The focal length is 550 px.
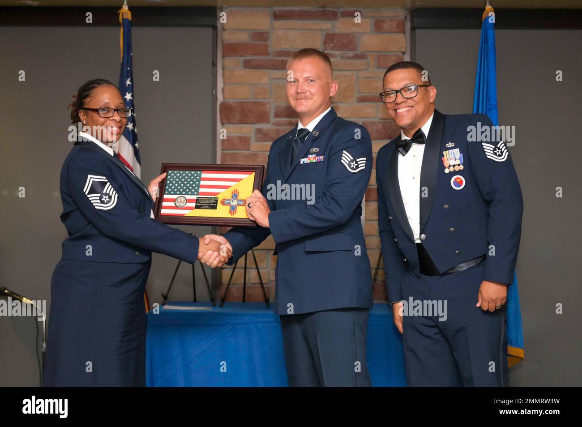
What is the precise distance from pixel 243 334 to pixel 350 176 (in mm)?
1118

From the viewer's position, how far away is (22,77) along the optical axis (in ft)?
12.2

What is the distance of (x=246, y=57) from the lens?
361cm

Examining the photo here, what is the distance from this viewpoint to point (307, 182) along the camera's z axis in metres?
2.44

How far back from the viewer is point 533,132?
12.2 ft

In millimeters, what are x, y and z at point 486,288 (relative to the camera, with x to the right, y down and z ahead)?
(806, 311, 2268)

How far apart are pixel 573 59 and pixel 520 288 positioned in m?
1.59

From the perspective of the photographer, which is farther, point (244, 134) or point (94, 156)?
point (244, 134)

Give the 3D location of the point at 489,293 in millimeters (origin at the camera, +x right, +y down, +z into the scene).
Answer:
(815, 328, 2256)

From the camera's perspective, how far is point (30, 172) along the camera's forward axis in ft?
12.2

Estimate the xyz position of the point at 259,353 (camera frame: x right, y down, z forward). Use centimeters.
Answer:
(-17, 74, 293)

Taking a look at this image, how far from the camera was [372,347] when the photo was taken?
2.89m

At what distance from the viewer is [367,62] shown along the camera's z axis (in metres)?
3.62

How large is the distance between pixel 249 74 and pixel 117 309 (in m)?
1.92

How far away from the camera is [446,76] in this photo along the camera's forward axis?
3.71m

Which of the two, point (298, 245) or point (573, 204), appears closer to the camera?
point (298, 245)

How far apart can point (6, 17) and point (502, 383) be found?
3721mm

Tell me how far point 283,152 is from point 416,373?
1.18 meters

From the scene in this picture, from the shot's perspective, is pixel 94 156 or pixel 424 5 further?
pixel 424 5

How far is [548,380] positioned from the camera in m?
3.63

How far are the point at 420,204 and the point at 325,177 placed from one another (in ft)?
1.44
